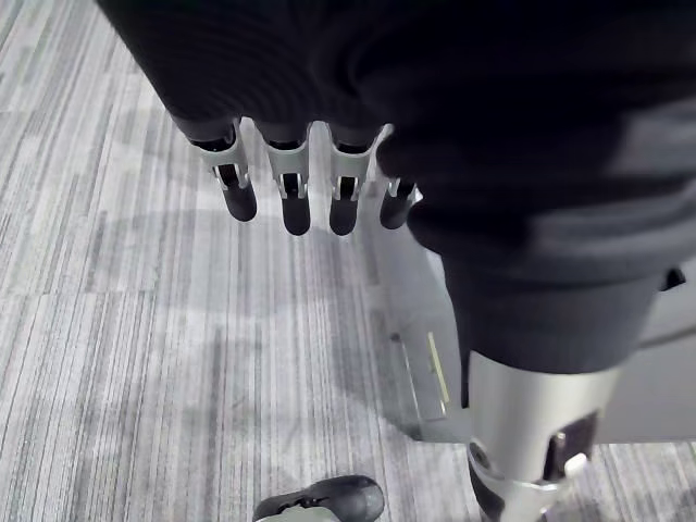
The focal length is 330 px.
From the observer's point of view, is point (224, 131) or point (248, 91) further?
point (224, 131)

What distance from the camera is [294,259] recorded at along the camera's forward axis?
2.037 feet

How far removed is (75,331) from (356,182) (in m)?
0.618

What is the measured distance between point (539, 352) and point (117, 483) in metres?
0.611

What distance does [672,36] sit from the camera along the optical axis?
3.8 centimetres

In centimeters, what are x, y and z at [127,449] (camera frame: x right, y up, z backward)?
(-33.3, -25.7, -47.7)

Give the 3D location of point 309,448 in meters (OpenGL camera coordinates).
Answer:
(-0.072, -0.267, -0.498)

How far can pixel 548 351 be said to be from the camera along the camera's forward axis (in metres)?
0.063

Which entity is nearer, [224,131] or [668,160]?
[668,160]

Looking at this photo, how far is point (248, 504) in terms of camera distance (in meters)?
0.465

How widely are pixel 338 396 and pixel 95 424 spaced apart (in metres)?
0.362

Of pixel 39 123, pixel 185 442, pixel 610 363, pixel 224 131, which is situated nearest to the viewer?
pixel 610 363

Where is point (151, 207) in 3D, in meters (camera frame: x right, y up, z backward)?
(-0.400, 0.128, -0.638)

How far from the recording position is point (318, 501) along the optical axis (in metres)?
0.452

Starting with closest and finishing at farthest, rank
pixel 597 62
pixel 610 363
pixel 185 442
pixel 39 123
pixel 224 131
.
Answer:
pixel 597 62 → pixel 610 363 → pixel 224 131 → pixel 185 442 → pixel 39 123

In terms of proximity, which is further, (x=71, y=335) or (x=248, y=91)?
(x=71, y=335)

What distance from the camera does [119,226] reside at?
61.4 cm

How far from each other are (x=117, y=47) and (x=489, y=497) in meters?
1.158

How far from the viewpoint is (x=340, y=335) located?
0.570m

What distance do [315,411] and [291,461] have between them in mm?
75

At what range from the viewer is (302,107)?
0.248 ft

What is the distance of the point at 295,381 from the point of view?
0.533 metres

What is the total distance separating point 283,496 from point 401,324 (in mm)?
315
